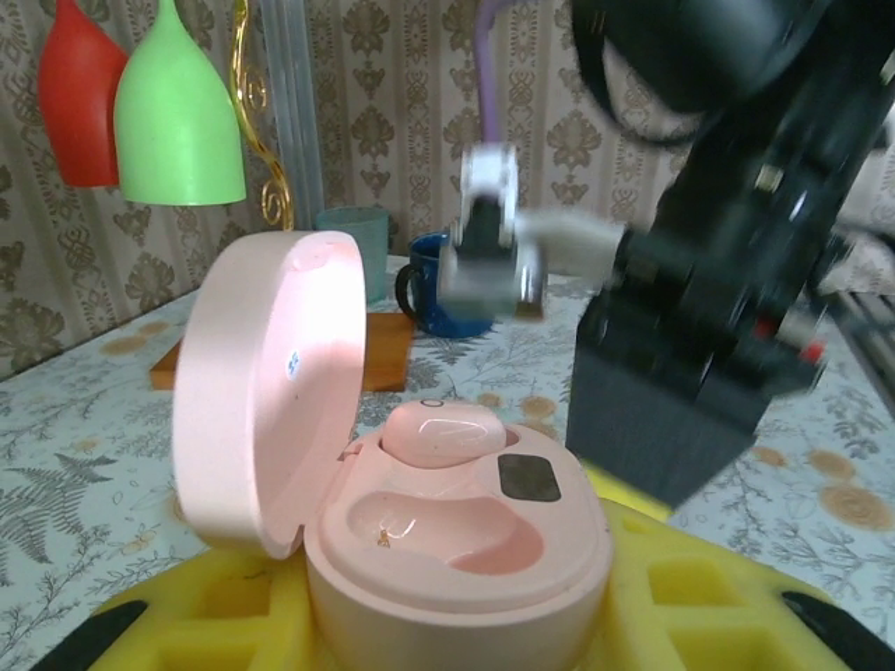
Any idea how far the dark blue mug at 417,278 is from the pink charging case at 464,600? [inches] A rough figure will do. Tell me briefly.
I get 18 inches.
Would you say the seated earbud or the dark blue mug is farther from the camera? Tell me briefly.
The dark blue mug is further.
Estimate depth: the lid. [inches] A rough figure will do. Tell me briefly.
Close to 3 inches.
